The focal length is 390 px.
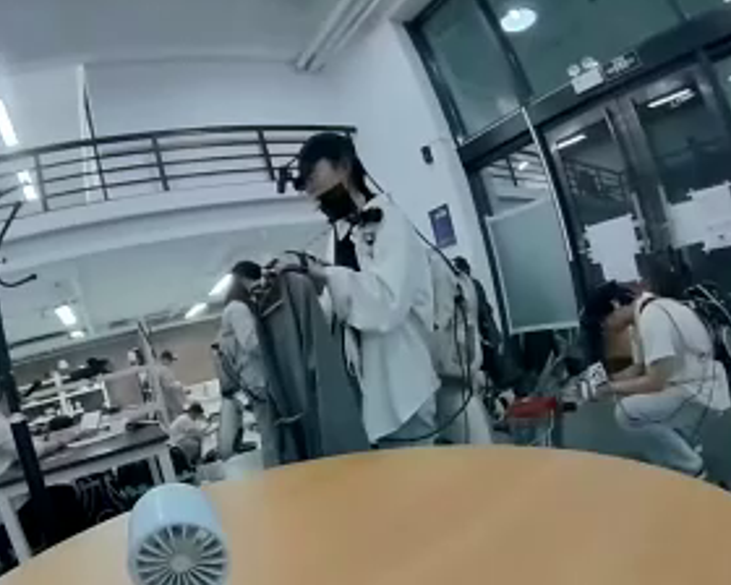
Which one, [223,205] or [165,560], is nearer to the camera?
[165,560]

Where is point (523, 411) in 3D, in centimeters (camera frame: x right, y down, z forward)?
(86.0, 57.7, 210.7)

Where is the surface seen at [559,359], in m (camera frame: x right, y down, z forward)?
(1.696, 0.490, 3.503)

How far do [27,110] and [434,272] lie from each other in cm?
502.2

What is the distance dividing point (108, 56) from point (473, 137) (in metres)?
3.830

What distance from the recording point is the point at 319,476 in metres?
0.653

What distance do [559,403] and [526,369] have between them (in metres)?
1.933

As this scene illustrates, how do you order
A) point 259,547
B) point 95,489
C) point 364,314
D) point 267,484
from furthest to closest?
point 95,489
point 364,314
point 267,484
point 259,547

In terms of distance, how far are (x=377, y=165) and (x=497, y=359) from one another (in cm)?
259.0

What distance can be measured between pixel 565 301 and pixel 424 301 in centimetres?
295.4

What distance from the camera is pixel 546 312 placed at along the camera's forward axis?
12.445ft

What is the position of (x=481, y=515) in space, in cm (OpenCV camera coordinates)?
(15.2, 24.8, 43.3)

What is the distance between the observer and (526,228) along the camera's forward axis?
3916 millimetres

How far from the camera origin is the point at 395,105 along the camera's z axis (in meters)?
4.548

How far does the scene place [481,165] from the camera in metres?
4.248

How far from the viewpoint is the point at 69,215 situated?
288.4cm

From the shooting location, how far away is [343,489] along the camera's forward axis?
58.1 centimetres

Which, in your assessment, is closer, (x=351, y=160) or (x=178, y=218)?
(x=351, y=160)

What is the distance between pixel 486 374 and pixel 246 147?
330.5cm

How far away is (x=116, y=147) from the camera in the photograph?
350.6 cm

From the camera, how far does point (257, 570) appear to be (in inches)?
13.87

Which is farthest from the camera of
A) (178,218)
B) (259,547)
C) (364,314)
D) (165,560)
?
(178,218)

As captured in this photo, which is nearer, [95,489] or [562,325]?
[95,489]
